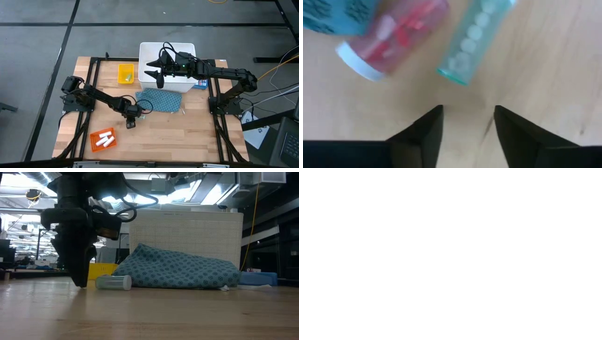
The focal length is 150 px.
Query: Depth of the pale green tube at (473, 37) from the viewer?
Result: 10.7 cm or so.
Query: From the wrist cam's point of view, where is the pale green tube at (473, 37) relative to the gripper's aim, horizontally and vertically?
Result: 0.4 cm to the right and 5.1 cm up, then it's aligned.
